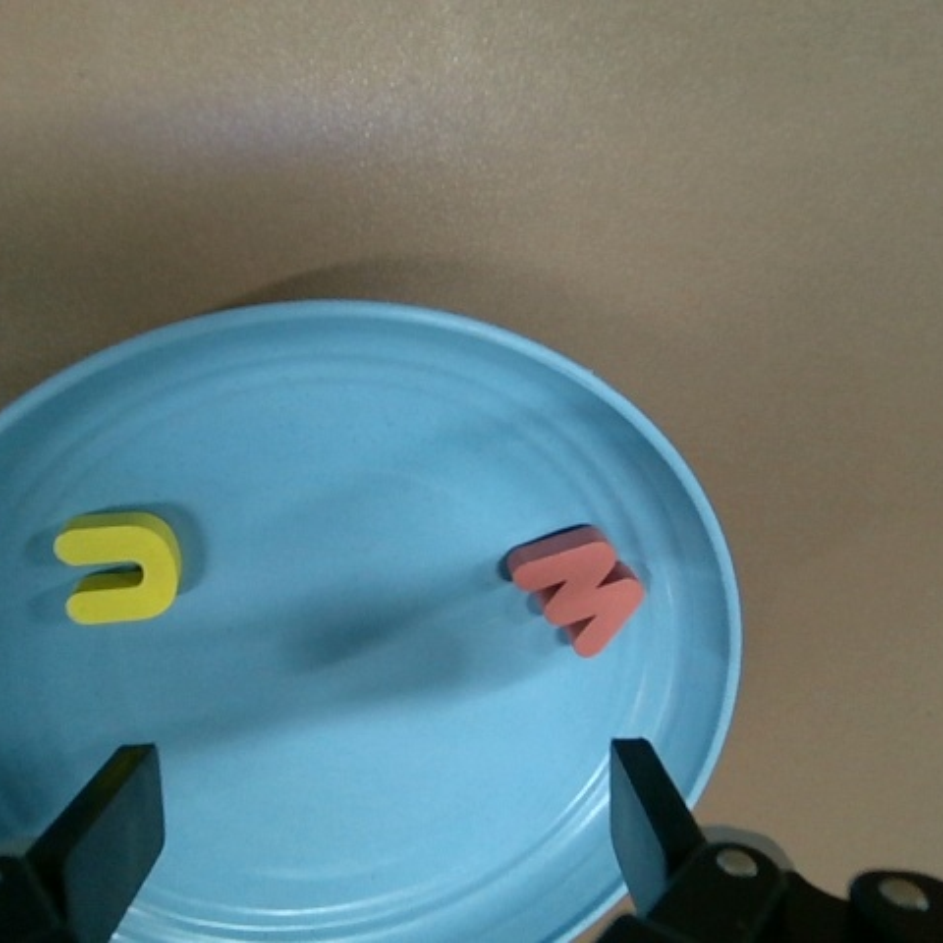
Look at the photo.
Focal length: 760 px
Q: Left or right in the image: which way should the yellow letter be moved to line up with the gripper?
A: right
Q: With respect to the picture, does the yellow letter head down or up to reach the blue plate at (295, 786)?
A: down
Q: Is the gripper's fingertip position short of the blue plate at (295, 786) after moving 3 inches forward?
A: no
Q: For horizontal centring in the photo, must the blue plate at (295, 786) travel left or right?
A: right
